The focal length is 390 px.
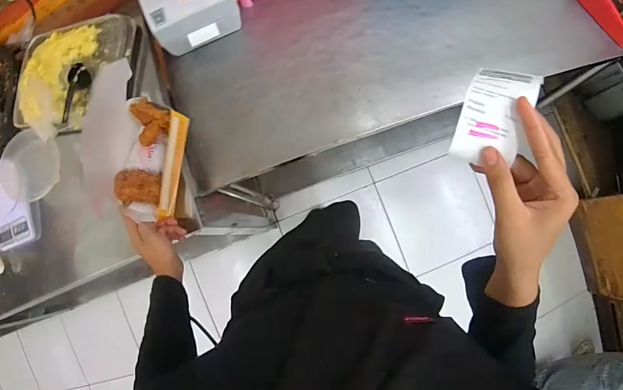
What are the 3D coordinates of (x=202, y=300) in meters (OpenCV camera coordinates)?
(-0.448, 0.427, 1.506)

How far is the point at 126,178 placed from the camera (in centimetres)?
59.6

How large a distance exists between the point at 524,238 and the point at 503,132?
0.09 meters

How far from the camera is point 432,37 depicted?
2.499ft

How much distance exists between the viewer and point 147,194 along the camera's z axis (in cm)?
59.6

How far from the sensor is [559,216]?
254mm

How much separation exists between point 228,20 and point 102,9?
1.314 ft

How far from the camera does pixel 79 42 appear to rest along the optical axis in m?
0.68

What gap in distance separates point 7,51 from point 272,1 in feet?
2.20

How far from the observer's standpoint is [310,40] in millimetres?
793

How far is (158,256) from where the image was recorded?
55.3cm

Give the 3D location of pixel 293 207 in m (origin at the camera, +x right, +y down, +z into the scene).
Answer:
(-0.072, 0.050, 1.521)

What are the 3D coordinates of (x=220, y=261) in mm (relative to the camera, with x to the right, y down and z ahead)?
(-354, 258, 1464)

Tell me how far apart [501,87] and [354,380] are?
24.2 cm

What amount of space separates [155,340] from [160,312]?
0.146 ft

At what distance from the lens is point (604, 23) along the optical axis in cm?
70.2

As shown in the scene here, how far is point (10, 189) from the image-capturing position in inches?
26.36
